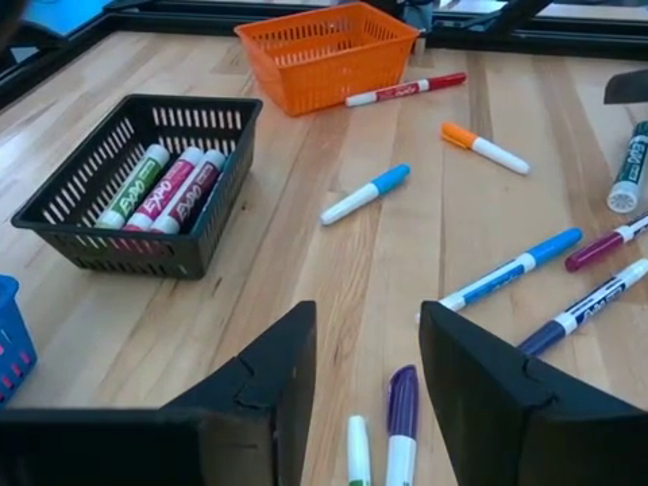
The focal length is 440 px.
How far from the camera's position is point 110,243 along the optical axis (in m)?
0.255

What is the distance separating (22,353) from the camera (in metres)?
0.227

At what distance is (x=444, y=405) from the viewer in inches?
3.48

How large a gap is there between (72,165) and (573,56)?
528 millimetres

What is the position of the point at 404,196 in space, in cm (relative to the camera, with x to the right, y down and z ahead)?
(6.1, -3.5, 33.4)

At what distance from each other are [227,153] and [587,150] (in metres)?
0.305

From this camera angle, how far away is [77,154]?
0.960ft

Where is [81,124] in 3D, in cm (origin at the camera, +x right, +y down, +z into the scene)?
(-23.4, -11.4, 42.5)

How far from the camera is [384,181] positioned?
329mm

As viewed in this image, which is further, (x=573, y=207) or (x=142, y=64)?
(x=142, y=64)

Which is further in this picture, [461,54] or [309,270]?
[461,54]

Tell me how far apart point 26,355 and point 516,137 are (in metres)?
0.395

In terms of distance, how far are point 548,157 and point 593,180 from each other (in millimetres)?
40

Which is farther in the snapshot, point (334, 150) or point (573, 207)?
point (334, 150)

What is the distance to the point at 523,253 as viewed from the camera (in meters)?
0.289

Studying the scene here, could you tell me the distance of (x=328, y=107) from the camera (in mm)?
432

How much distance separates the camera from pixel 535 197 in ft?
1.075
